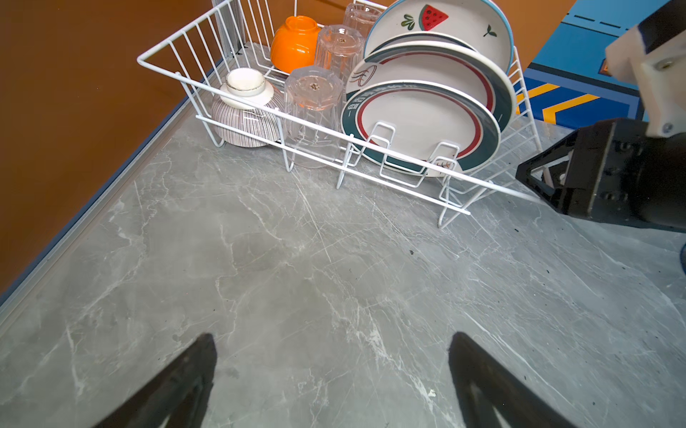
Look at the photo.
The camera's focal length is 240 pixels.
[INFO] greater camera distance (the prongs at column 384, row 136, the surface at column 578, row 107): the surface at column 578, row 107
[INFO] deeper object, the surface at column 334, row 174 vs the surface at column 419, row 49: the surface at column 334, row 174
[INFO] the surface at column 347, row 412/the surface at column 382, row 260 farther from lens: the surface at column 382, row 260
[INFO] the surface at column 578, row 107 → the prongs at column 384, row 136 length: 51 cm
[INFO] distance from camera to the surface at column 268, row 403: 21 cm
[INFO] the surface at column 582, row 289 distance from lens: 31 cm
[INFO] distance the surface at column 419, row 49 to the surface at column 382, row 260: 21 cm
